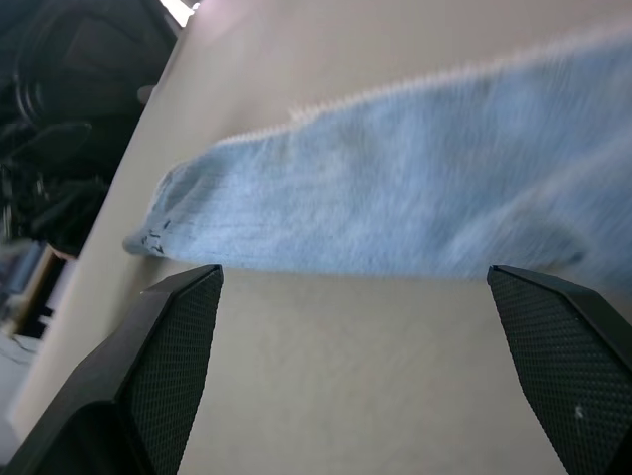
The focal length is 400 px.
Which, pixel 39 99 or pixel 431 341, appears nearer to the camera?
pixel 431 341

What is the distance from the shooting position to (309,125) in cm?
23.3

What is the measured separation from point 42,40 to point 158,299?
0.797m

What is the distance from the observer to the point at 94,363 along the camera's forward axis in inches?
2.45

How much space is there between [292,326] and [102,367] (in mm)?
141

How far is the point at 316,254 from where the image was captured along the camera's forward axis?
20.6 cm

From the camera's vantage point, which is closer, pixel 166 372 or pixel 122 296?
pixel 166 372

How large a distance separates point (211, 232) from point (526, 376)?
239 mm

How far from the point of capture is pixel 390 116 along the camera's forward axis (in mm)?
190

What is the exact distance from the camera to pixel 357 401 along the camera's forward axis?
0.515 ft

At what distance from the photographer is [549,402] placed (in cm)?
7.8

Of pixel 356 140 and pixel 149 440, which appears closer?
pixel 149 440

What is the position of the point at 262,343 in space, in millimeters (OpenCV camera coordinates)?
(-28, 56, 210)

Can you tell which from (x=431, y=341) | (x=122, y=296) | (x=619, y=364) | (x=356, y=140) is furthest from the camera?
(x=122, y=296)

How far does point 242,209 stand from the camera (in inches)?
10.56

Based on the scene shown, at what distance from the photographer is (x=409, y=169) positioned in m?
0.171

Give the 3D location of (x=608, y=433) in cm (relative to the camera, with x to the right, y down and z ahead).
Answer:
(4.6, 3.1, 6.2)

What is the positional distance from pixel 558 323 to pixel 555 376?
0.42 inches

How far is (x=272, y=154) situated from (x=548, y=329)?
0.207 m

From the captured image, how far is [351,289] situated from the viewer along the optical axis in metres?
0.181

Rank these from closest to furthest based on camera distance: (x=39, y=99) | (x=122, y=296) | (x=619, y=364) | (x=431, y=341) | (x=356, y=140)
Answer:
(x=619, y=364) < (x=431, y=341) < (x=356, y=140) < (x=122, y=296) < (x=39, y=99)

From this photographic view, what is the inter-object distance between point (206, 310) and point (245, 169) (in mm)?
200

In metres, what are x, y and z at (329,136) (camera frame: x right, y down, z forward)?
(0.008, -0.057, 0.221)
